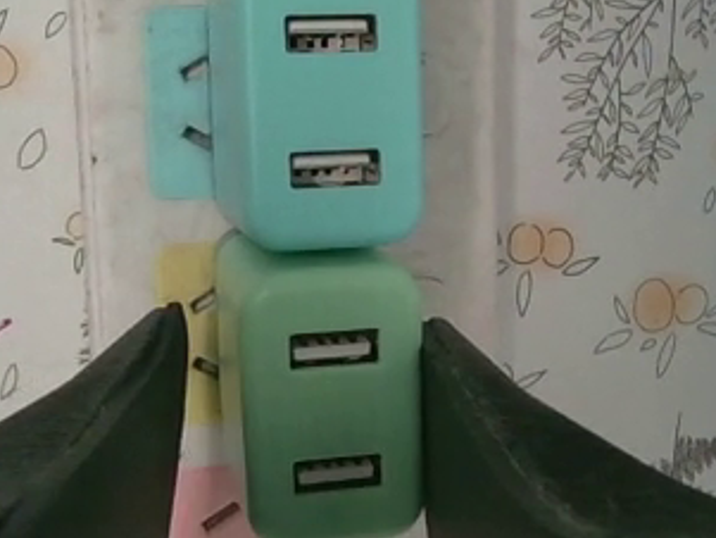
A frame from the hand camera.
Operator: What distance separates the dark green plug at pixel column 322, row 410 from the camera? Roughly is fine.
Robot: 5in.
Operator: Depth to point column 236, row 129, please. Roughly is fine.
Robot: 5in.
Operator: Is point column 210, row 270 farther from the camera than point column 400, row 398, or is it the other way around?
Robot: Point column 210, row 270.
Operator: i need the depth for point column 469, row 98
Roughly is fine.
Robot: 8in.
